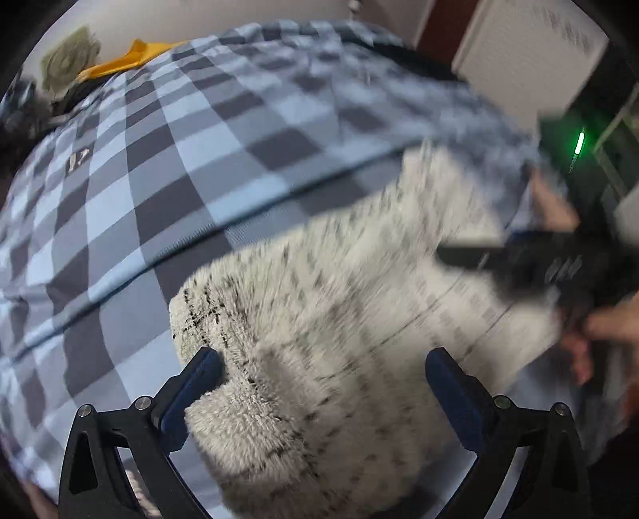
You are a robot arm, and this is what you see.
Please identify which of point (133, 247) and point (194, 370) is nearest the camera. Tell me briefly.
Point (194, 370) is the nearer one.
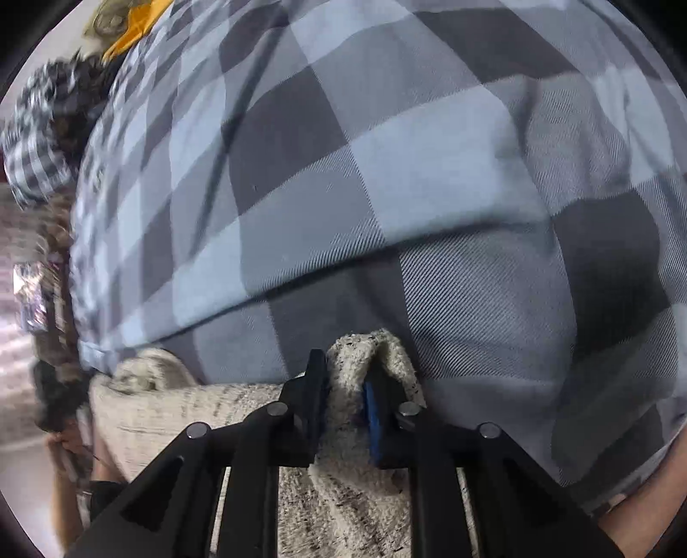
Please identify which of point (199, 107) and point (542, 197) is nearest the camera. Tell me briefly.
Point (542, 197) is the nearer one.
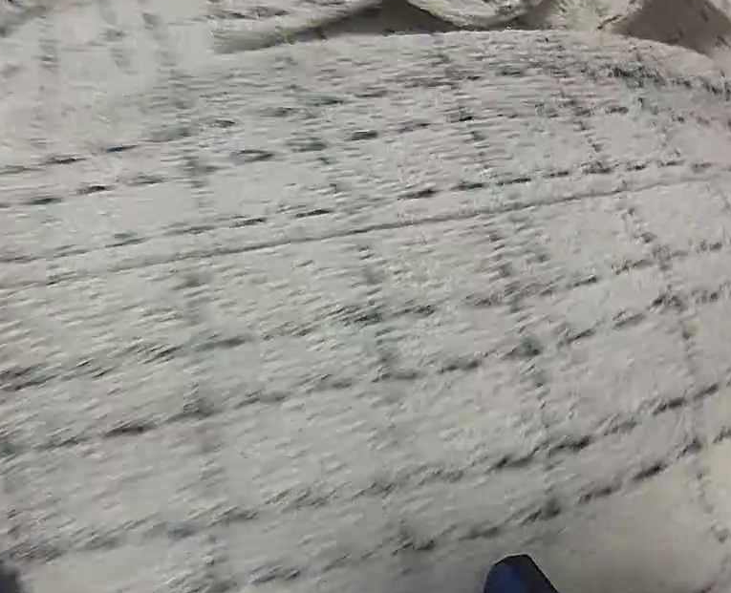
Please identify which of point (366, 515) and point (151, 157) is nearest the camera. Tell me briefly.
Point (366, 515) is the nearer one.
